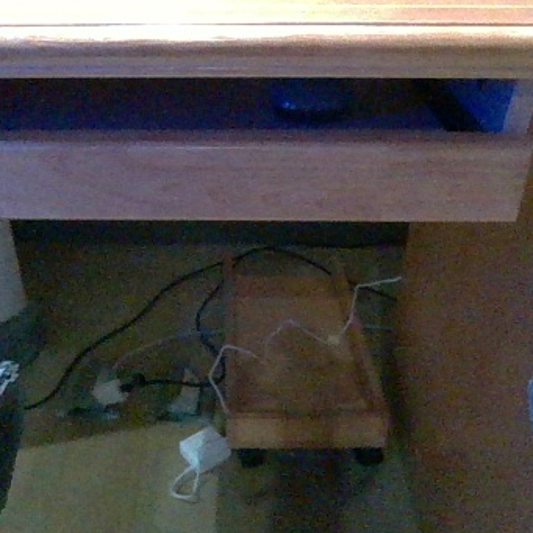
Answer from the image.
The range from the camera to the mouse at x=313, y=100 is 13.8 inches.
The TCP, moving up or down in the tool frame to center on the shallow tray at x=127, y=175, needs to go 2.7 inches down.
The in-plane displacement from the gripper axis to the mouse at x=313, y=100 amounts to 1.7 inches right and 1.3 inches down.
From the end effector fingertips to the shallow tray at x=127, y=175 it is 10.2 inches.
